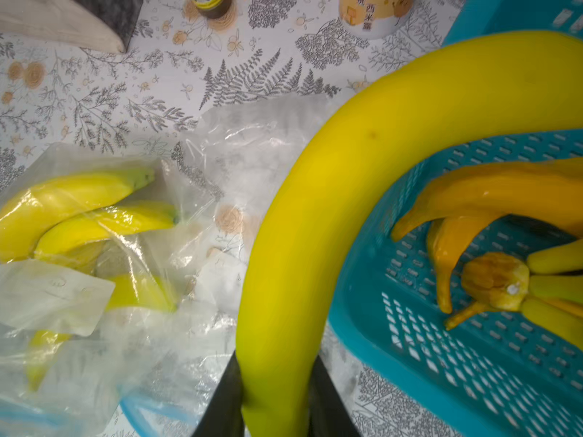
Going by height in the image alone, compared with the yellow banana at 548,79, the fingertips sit lower.
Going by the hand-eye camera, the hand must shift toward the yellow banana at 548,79 up.
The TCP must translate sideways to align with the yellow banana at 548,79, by 6 centimeters right.
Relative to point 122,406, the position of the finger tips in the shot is higher.
